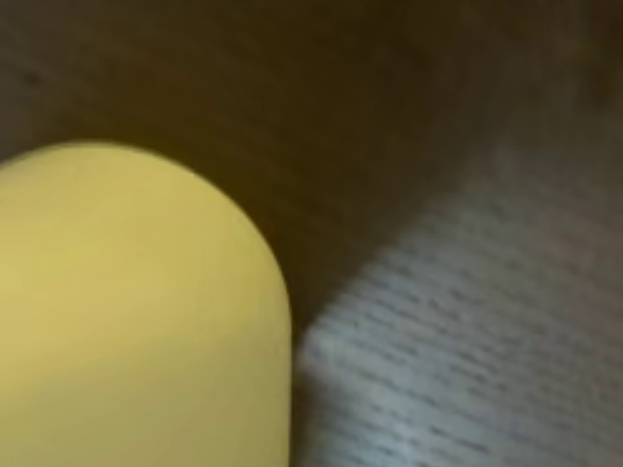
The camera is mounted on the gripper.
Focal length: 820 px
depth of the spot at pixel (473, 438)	14.7 cm
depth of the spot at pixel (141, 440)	6.7 cm
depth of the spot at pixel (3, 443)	5.7 cm
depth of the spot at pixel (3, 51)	12.6 cm
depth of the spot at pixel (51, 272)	8.1 cm
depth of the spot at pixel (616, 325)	13.3 cm
